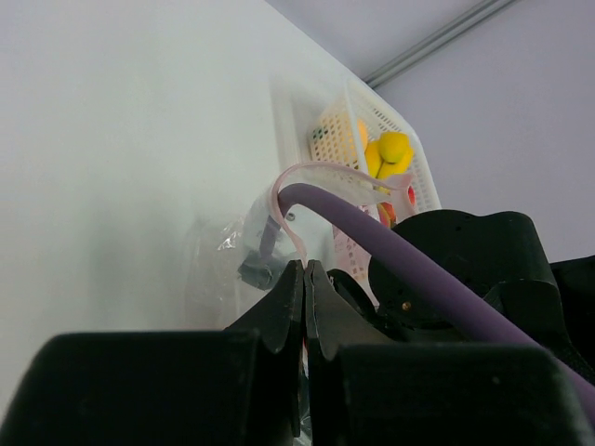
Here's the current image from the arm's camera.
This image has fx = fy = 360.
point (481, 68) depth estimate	30.2 in.
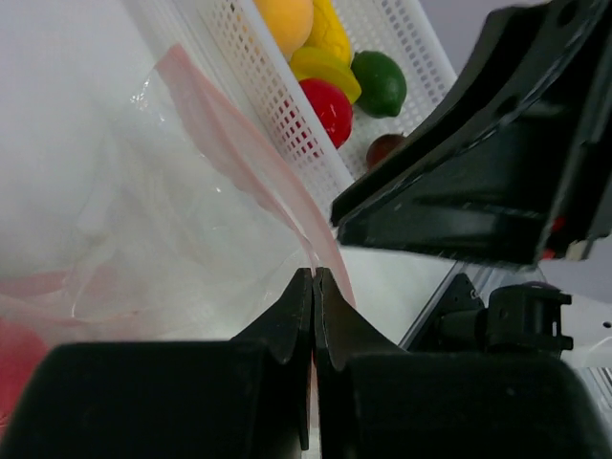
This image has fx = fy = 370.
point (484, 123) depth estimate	5.4 in.
